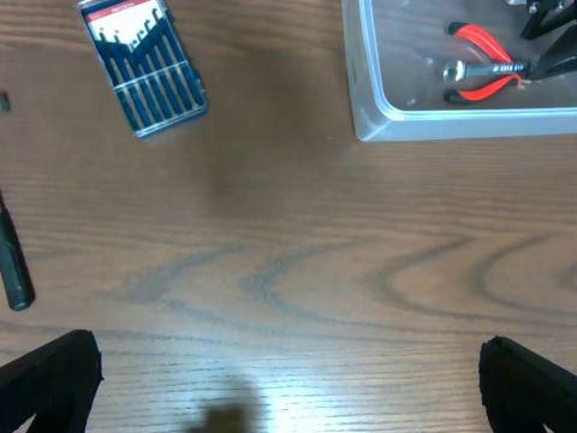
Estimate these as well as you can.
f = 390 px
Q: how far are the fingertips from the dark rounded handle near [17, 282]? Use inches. 12.3 inches
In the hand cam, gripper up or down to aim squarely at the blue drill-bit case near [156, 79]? Up
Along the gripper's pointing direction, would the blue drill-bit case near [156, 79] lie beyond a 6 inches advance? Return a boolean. True
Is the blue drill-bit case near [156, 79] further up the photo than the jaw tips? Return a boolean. True
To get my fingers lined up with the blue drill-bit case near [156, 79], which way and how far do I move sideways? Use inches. Left: 4.7 inches
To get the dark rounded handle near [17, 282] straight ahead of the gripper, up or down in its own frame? Down
